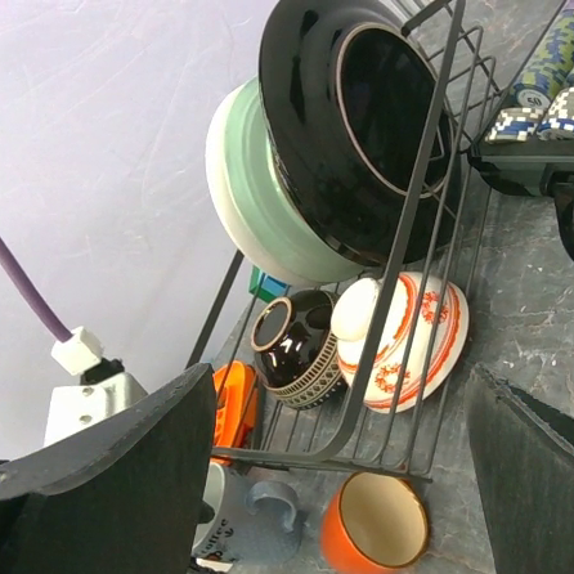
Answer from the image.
Going straight to the orange cup at (373, 541) from the blue-grey mug at (251, 534), does the wrist move toward the image's left or right side?
A. right
B. left
A.
If the arm must approach the blue-grey mug at (251, 534) from the side without crossing over the orange cup at (373, 541) in the image, should it come from the left or right?
A. left
B. right
A.
